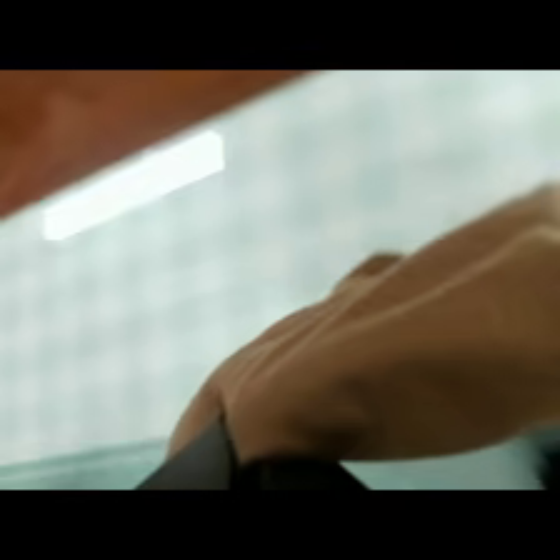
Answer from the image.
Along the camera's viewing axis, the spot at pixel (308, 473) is 5 in out.
